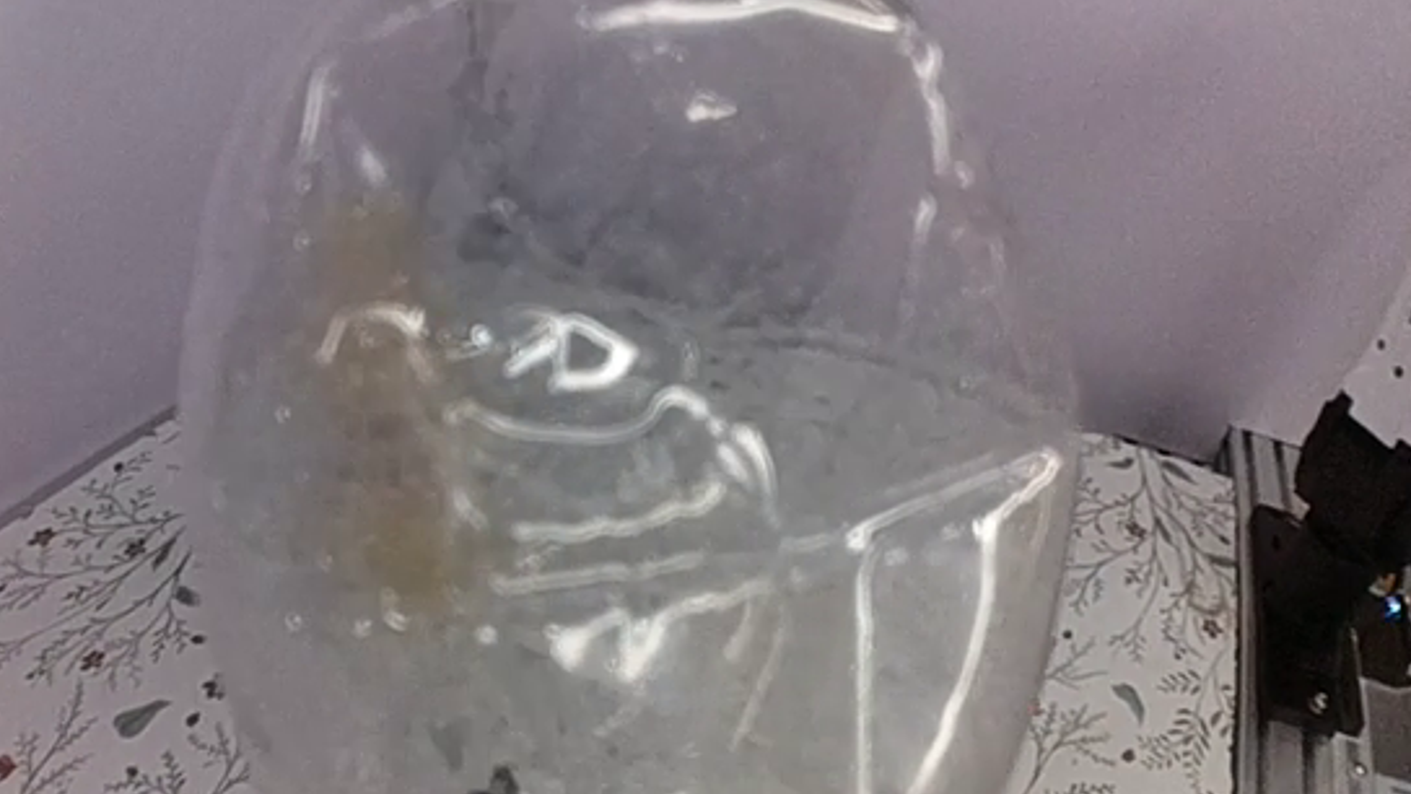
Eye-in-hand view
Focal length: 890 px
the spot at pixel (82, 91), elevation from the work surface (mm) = 240
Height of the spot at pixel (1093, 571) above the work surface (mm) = 0
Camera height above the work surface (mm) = 343
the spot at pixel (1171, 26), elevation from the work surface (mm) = 297
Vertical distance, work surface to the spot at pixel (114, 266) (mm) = 114
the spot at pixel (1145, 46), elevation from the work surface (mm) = 278
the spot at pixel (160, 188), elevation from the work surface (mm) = 155
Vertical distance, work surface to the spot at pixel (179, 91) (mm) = 219
